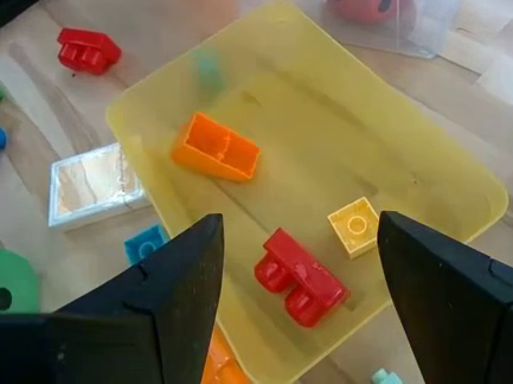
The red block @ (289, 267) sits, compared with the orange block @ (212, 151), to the right in the photo.
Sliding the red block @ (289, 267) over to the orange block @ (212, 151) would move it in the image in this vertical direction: up.
